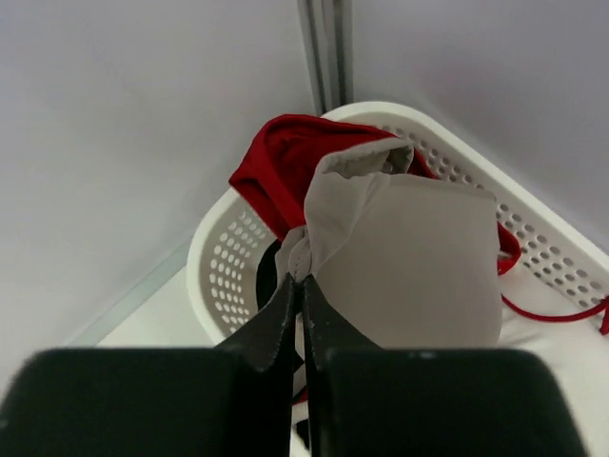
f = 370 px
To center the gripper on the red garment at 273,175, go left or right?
left

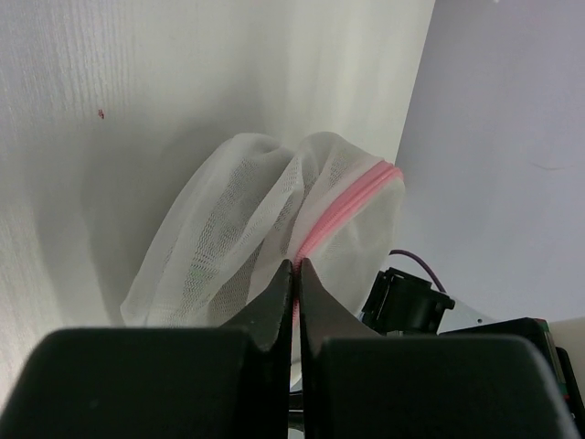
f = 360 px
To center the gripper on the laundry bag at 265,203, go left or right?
left

